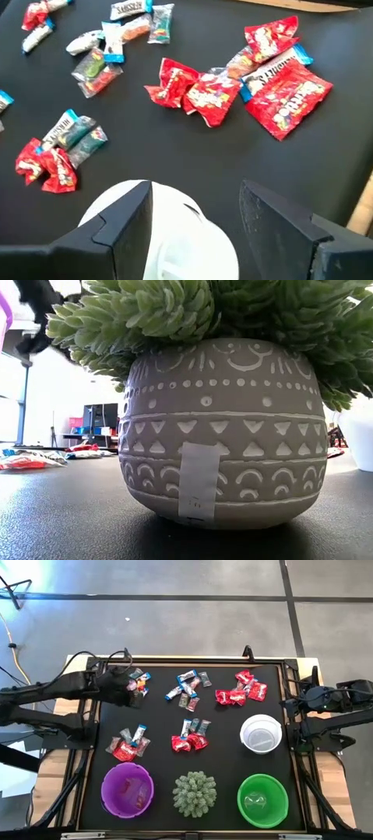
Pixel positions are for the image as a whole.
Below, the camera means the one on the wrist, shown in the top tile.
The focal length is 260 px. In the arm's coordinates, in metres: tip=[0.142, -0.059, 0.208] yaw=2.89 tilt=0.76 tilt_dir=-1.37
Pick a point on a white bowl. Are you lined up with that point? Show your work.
White bowl: at (182, 252)
Going straight down, the gripper lands at: (258, 215)
Offset right in the picture ~ -0.091 m
Offset up in the picture ~ -0.041 m
Picture right, in the arm's axes = (cos(yaw), sin(yaw)) = (cos(2.89), sin(2.89)) = (-0.969, 0.249)
Picture up, in the arm's axes = (-sin(yaw), cos(yaw)) = (-0.249, -0.969)
Move = offset right * picture right + offset up * picture up = -0.091 * (-0.969, 0.249) + (-0.041) * (-0.249, -0.969) = (0.098, 0.017) m
Target = tip + move = (0.142, -0.059) + (0.098, 0.017) = (0.240, -0.042) m
Length of the move = sqrt(0.098**2 + 0.017**2) = 0.099 m
Lined up (within 0.02 m)? 0.099 >= 0.02, so no
